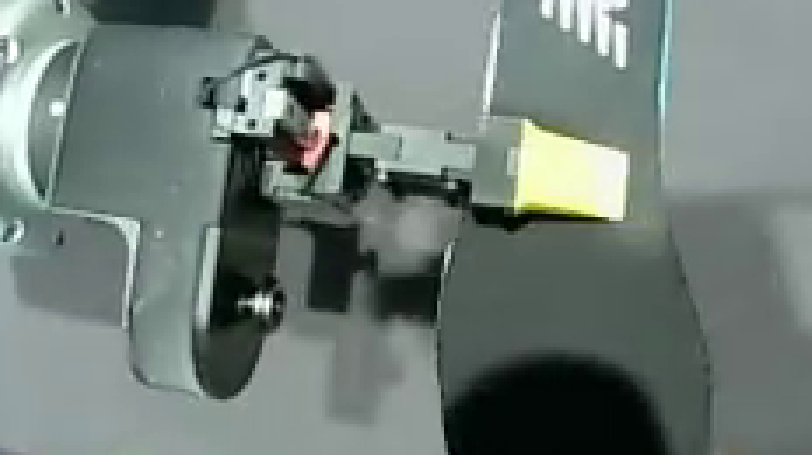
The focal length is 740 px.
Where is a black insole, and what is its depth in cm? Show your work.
Pixel: (572, 355)
Edge pixels: (448, 261), (671, 238)
Apparent size = sqrt((671 - 448)**2 + (261 - 238)**2) = 224 px
True size ~ 7.1 cm
Distance = focal length * true size / apparent size = 740 * 7.1 / 224 = 23.5 cm
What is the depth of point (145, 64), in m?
0.21
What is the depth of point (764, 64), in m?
0.46
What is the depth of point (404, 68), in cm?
46.8
